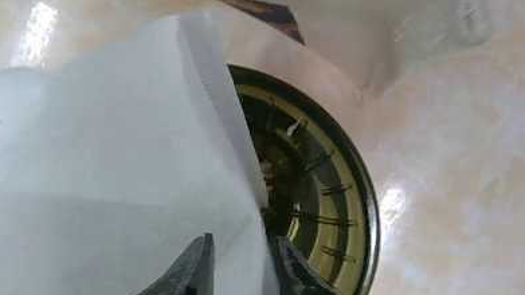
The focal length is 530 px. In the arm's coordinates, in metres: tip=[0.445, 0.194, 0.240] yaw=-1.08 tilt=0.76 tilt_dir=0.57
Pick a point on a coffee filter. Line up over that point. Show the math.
Coffee filter: pixel (94, 197)
Spot straight below the gripper: (242, 245)
Gap right in the image ~ -0.048 m
Gap up in the image ~ 0.011 m
Image right, in the arm's axes = (cos(yaw), sin(yaw)) = (cos(-1.08), sin(-1.08)) = (0.471, -0.882)
Image up, in the arm's axes = (-sin(yaw), cos(yaw)) = (0.882, 0.471)
Move = gap right * image right + gap up * image up = -0.048 * (0.471, -0.882) + 0.011 * (0.882, 0.471) = (-0.013, 0.048) m
New position = tip + move = (0.445, 0.194) + (-0.013, 0.048) = (0.432, 0.242) m
Length of the move = sqrt((-0.013)**2 + 0.048**2) = 0.050 m
Lined up before moving (within 0.02 m)? 0.050 >= 0.02, so no
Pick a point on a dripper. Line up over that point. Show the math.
Dripper: pixel (325, 200)
Spot straight below the gripper: (242, 245)
Gap right in the image ~ 0.025 m
Gap up in the image ~ 0.009 m
Image right, in the arm's axes = (cos(yaw), sin(yaw)) = (cos(-1.08), sin(-1.08)) = (0.471, -0.882)
Image up, in the arm's axes = (-sin(yaw), cos(yaw)) = (0.882, 0.471)
Move = gap right * image right + gap up * image up = 0.025 * (0.471, -0.882) + 0.009 * (0.882, 0.471) = (0.020, -0.018) m
New position = tip + move = (0.445, 0.194) + (0.020, -0.018) = (0.465, 0.176) m
Length of the move = sqrt(0.020**2 + (-0.018)**2) = 0.027 m
Lined up before moving (within 0.02 m)? 0.027 >= 0.02, so no
